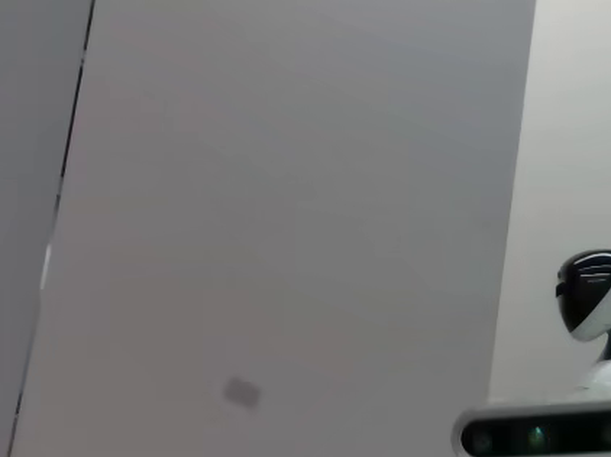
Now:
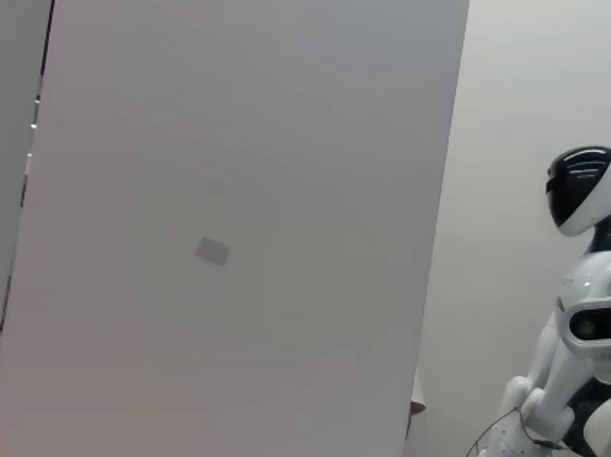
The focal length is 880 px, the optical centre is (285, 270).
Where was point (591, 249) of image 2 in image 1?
[604, 356]
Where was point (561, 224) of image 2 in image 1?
[573, 330]
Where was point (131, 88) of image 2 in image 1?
[153, 214]
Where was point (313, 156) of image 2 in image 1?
[352, 290]
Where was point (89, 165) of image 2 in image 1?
[105, 297]
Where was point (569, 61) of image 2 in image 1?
[568, 160]
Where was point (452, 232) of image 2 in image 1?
hidden
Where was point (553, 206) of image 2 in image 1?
[565, 310]
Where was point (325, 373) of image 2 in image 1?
out of view
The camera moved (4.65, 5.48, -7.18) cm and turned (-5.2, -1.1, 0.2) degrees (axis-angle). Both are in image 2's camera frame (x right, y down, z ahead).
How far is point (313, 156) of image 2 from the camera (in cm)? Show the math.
Same point in image 1: (352, 290)
Lens distortion: small
With the camera's turn undone = (352, 290) rotated by (5.2, 1.1, -0.2) degrees = (369, 210)
Disparity in x = 369 - 313 = 56 px
Pixels from centre = 369 - 285 = 84 px
Depth = (focal length × move right - pixels from centre × move ahead) / disparity = (880 × 4.65 - 84 × (-7.18)) / 56 = (4092 - (-603.12)) / 56 = 4695.12 / 56 = 83.8 cm
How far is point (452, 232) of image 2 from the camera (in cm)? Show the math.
Same point in image 1: hidden, so can't triangulate
Depth by eye ≈ 264.8 cm
